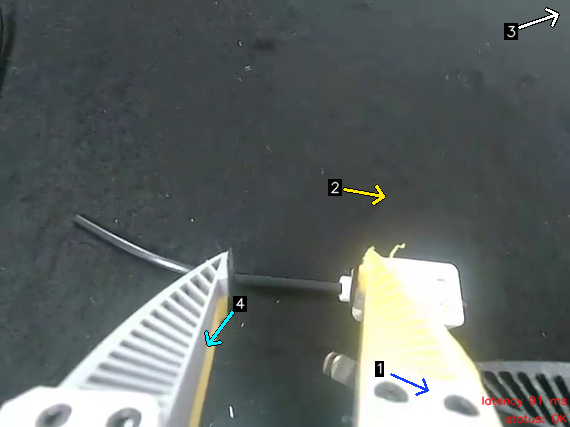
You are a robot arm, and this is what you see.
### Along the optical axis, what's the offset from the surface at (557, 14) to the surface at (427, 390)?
about -31.6 cm

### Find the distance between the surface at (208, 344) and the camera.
about 10.1 cm

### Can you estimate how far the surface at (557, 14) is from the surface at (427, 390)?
about 45.8 cm

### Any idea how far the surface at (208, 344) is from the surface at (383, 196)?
about 17.0 cm

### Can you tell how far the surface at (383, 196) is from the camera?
about 24.4 cm

